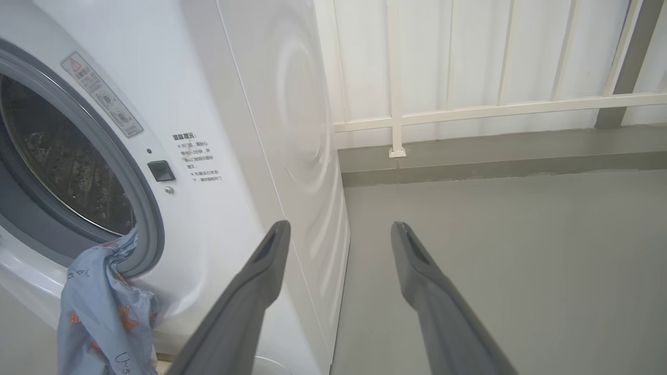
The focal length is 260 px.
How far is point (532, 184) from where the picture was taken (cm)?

85.0 cm

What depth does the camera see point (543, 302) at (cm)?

53.1 cm

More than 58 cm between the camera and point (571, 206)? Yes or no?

Yes

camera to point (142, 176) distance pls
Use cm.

27.3 cm

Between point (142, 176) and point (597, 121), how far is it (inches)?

57.0 in

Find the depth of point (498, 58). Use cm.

88.8 cm

